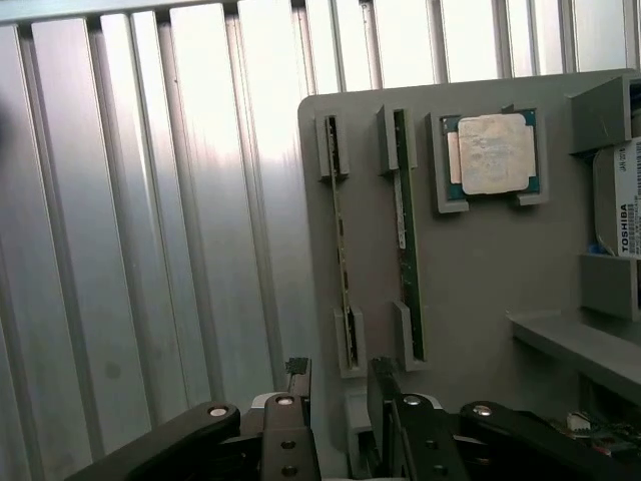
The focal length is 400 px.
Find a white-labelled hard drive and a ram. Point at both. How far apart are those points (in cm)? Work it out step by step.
White-labelled hard drive: at (619, 199), depth: about 21.0 cm
Ram: at (343, 251), depth: about 22.3 cm
Offset across the image: about 15.1 cm
Depth offset = 22.3 - 21.0 = 1.3 cm
Distance = sqrt(offset across the image^2 + depth offset^2) = sqrt(15.1^2 + 1.3^2) = 15.2 cm
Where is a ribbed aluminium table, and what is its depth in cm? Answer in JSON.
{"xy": [151, 251], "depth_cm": 24.0}
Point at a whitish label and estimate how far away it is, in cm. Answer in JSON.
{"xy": [400, 212], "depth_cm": 22.5}
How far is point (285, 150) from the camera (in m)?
0.238
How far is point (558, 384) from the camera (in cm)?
24.3
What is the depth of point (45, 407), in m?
0.244
